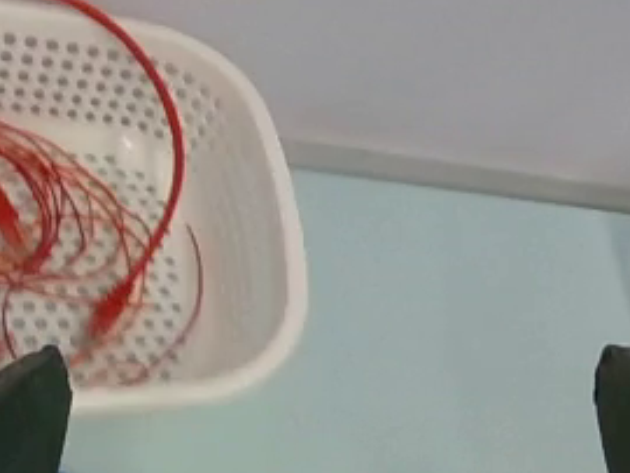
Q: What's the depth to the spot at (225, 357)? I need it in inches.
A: About 19.6in.
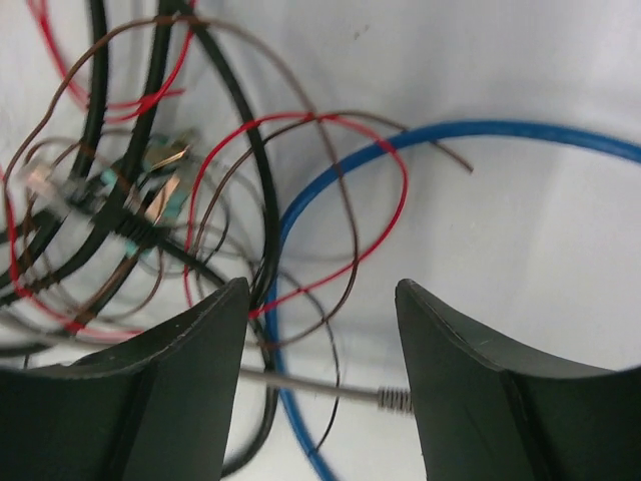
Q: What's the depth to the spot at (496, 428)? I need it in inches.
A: About 2.5in.
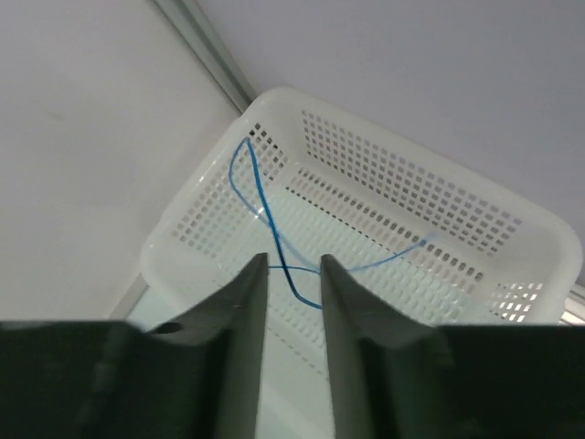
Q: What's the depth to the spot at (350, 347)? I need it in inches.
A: About 2.6in.
